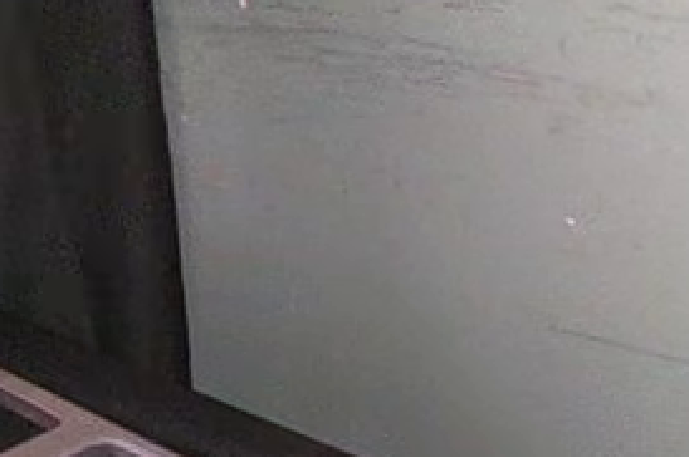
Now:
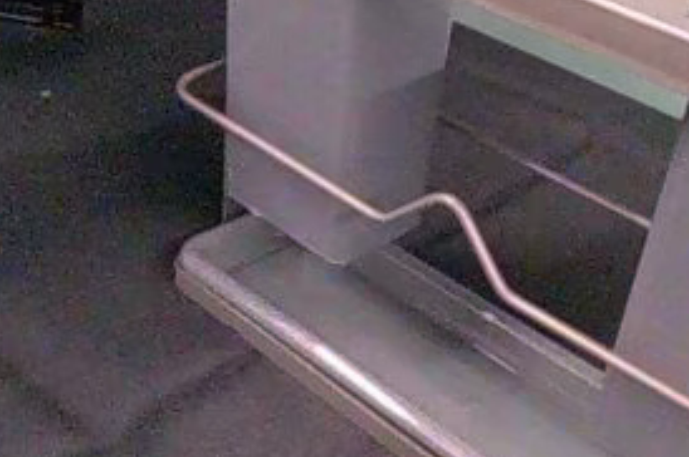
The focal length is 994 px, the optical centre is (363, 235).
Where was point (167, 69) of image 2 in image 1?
out of view
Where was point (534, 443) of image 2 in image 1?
out of view
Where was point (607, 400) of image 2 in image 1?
out of view
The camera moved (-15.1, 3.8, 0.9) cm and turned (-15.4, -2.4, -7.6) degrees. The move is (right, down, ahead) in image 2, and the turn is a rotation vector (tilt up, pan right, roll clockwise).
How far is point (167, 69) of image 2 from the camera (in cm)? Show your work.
In image 1: out of view, so can't triangulate
Estimated depth ≈ 50.2 cm
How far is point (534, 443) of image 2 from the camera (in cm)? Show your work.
In image 1: out of view, so can't triangulate
Estimated depth ≈ 31.5 cm
